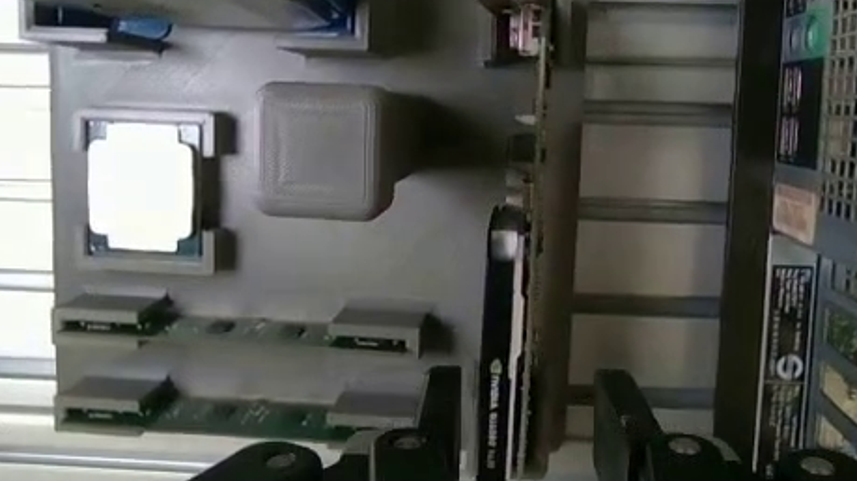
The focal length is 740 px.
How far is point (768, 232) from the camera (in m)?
0.280
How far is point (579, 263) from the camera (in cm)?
30.4
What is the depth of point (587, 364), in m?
0.308
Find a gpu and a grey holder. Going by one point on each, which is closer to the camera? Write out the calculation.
Gpu: pixel (512, 295), depth ~ 22.2 cm
Grey holder: pixel (327, 153), depth ~ 15.5 cm
Depths: 15.5 < 22.2
Closer: grey holder
